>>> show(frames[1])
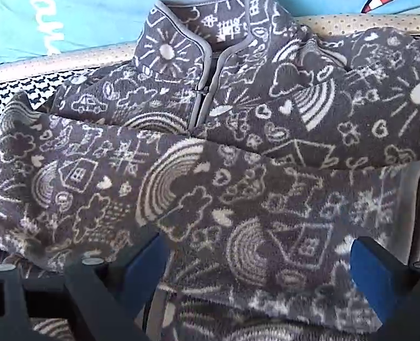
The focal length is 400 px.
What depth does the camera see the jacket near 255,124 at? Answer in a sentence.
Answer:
It's about 0.285 m away.
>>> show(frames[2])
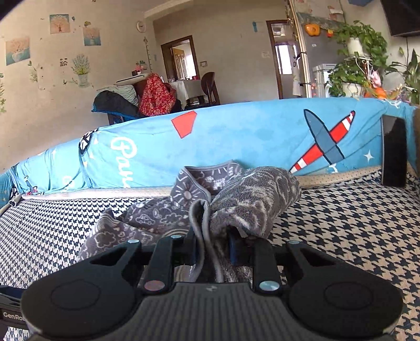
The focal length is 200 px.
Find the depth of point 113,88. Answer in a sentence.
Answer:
That's 1.745 m.
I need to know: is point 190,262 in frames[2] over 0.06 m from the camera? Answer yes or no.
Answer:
yes
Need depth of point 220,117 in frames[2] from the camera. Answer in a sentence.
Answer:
That's 0.396 m.
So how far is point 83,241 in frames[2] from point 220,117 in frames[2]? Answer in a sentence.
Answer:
I'd say 0.389 m.
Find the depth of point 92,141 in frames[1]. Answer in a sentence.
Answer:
I'd say 0.321 m.
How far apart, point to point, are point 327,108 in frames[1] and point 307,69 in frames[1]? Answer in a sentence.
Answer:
That's roughly 0.065 m.
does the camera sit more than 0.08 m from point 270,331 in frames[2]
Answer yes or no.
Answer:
no
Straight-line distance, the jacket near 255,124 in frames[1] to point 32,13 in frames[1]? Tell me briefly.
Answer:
Best guess: 0.379 m.
